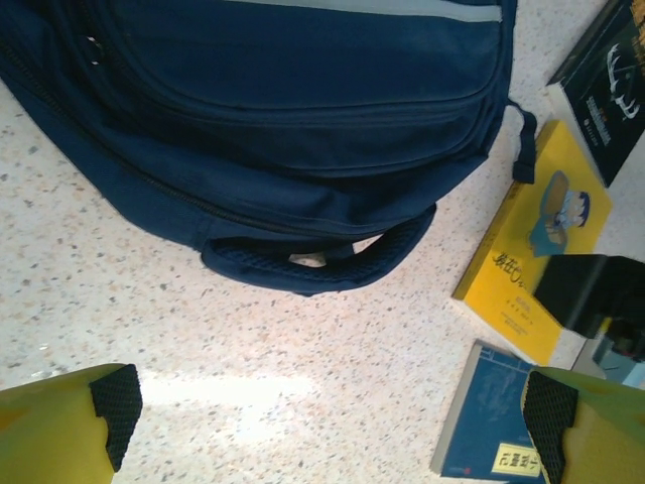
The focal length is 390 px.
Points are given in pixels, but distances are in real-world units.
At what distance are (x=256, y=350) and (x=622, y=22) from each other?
0.499m

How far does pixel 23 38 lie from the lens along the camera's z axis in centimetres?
17.1

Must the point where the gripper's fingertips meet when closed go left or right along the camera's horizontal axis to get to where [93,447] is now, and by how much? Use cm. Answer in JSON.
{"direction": "left", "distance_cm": 4.7}

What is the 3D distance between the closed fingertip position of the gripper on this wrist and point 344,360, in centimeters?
22.2

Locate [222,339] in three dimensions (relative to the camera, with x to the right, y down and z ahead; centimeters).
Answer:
(-6.5, 6.4, 25.5)

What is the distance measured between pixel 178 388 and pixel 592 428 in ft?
0.759

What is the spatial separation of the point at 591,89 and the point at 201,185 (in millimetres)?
420

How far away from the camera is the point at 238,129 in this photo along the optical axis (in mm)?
186

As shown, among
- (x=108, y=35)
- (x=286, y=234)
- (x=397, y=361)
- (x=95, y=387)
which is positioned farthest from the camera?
(x=397, y=361)

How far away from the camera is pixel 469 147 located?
26.3cm

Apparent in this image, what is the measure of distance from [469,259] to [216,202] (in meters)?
0.258

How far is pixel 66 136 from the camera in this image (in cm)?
18.2

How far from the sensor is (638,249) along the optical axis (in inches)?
20.74

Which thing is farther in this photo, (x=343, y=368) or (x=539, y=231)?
(x=539, y=231)

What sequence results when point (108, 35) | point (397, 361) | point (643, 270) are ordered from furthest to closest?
point (397, 361), point (643, 270), point (108, 35)

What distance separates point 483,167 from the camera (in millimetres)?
357

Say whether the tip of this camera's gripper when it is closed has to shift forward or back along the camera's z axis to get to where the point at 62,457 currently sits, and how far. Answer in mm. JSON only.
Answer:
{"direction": "back", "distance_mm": 23}

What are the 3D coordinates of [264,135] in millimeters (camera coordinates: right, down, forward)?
(-28, -52, 192)

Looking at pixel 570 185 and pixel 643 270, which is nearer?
pixel 643 270

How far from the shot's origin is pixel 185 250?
23.7 cm

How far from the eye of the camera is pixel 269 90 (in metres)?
0.184

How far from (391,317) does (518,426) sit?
226mm

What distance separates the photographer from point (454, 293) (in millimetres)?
357

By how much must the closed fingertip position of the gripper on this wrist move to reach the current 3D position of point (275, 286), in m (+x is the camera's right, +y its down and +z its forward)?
(-0.027, -0.010, 0.119)

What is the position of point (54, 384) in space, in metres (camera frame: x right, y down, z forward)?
(-0.054, 0.029, 0.079)

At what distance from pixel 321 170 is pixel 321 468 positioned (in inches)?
9.37
